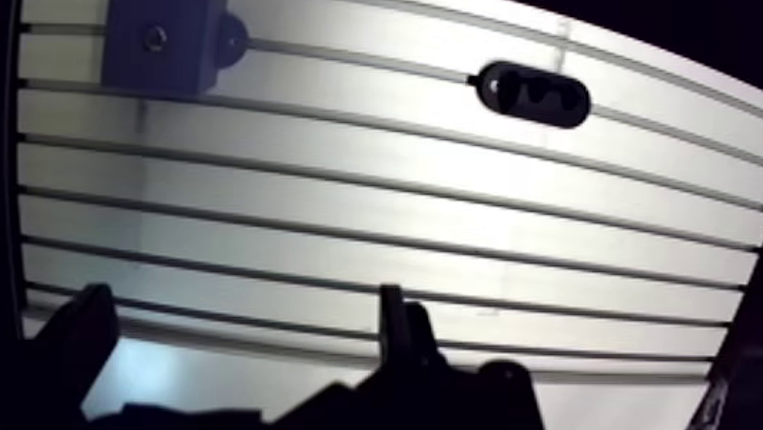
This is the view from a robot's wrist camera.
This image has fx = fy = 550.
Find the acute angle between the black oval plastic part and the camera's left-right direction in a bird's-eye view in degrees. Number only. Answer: 10
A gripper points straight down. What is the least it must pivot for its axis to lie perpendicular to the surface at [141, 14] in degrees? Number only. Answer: 0
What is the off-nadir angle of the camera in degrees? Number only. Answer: 20
